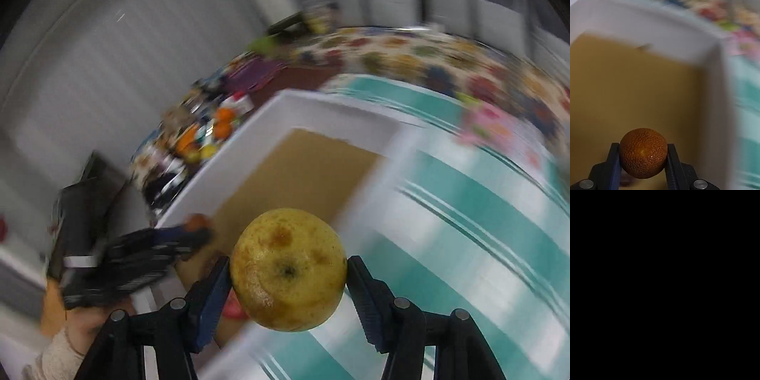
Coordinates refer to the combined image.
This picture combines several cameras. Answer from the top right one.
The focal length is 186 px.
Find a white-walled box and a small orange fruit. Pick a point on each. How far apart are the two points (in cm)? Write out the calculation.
White-walled box: pixel (596, 19), depth ~ 36.3 cm
Small orange fruit: pixel (642, 153), depth ~ 10.6 cm
Difference across the image ~ 22.7 cm
Depth difference = 36.3 - 10.6 = 25.7 cm
Total distance = sqrt(difference across the image**2 + depth difference**2) = sqrt(22.7**2 + 25.7**2) = 34.3 cm
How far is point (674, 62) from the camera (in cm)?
38.8
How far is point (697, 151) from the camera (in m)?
0.287
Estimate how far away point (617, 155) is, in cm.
10.5
